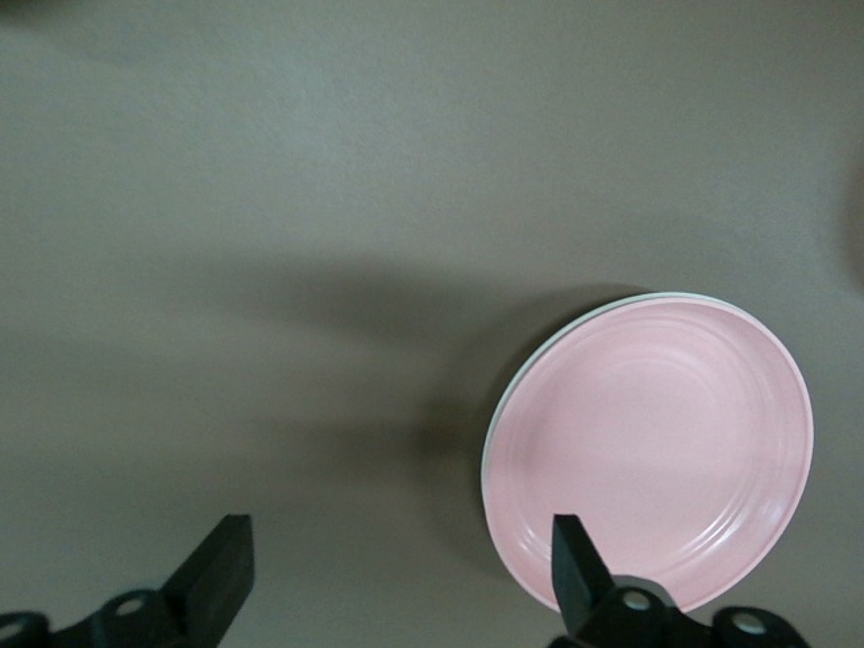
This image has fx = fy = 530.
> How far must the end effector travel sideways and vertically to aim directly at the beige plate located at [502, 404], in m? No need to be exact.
0.05 right, 0.01 up
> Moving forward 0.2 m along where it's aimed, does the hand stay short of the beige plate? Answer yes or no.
No.
